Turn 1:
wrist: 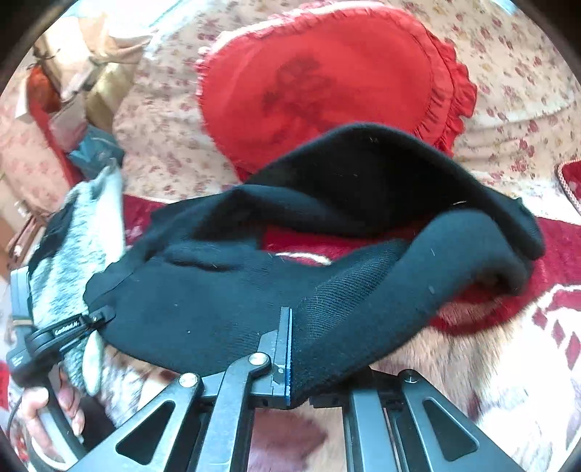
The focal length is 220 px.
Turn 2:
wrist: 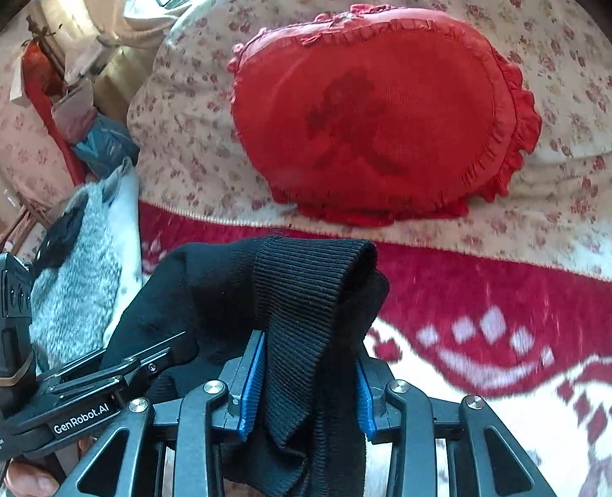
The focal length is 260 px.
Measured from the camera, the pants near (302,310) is 9.6 centimeters away.
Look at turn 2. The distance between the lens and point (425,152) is 25.4 centimeters.
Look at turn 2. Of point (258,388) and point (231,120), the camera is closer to point (258,388).
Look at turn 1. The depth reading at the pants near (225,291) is 19.6 centimeters.
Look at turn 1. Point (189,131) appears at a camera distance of 42.8 centimeters.
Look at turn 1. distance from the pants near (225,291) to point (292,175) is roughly 12.1 centimeters
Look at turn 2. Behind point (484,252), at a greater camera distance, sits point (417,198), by 6.1 centimeters.
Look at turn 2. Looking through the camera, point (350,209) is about 34.4 centimeters away.
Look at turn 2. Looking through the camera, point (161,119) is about 56.6 centimeters away.
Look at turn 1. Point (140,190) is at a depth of 45.6 centimeters.
